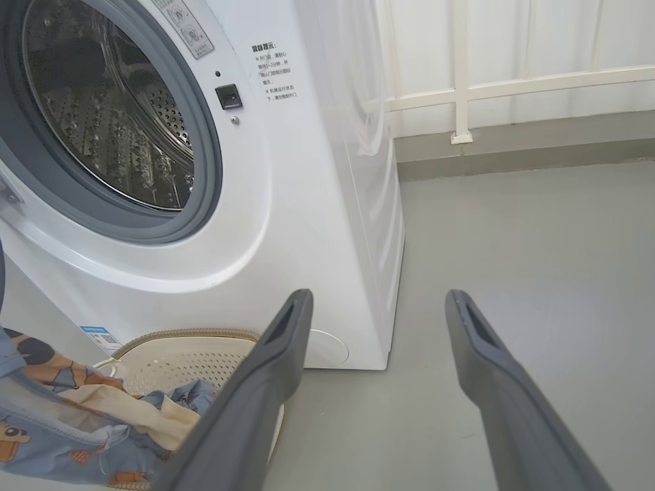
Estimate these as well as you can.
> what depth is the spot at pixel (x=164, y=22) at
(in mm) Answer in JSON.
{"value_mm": 309}
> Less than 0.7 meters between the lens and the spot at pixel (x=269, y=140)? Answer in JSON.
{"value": true}
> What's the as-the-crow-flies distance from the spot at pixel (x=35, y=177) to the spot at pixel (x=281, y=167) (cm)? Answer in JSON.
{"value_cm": 35.6}
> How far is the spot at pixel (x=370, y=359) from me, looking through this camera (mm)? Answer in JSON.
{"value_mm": 524}
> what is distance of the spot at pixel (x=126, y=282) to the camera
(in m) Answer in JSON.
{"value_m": 0.544}
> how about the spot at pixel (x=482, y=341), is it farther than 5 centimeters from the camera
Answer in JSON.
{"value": true}
